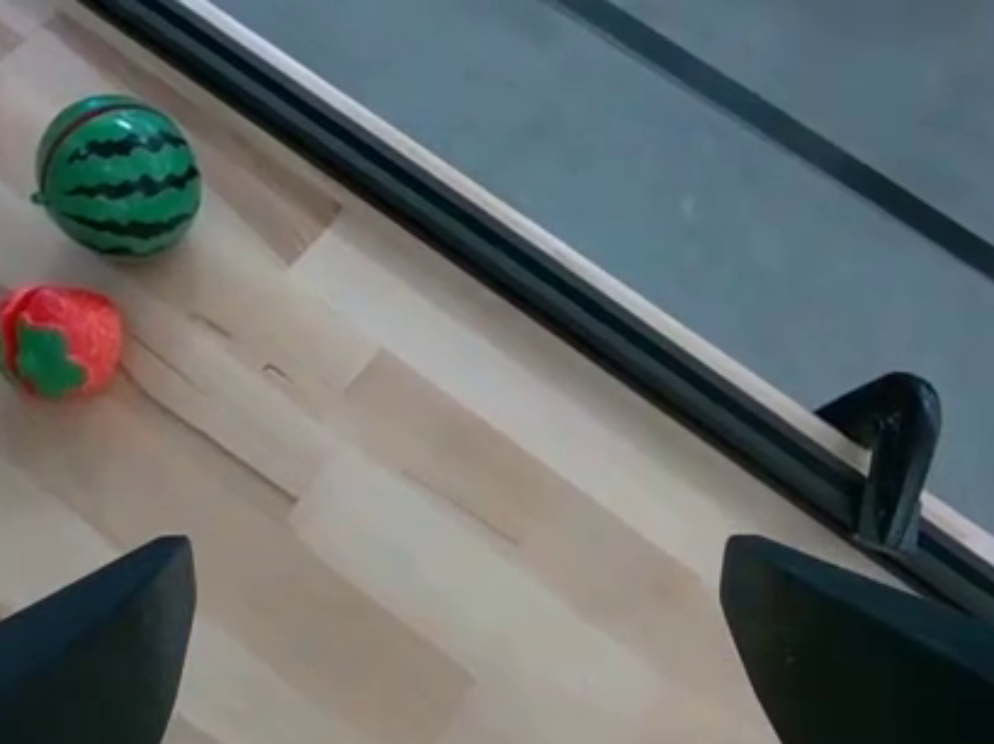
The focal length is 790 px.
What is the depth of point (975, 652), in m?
0.07
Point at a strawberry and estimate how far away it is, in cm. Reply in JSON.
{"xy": [54, 339], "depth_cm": 28.6}
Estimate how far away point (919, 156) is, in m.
1.56
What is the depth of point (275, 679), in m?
0.29
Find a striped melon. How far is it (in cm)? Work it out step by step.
Position in the image: (117, 173)
Edge pixels: (85, 243), (153, 109)
Apparent size = √((153 − 85)² + (243 − 109)²) = 150 px
Physical size ≈ 5.8 cm
Distance = focal length × physical size ÷ apparent size = 790 × 5.8 ÷ 150 = 30.5 cm
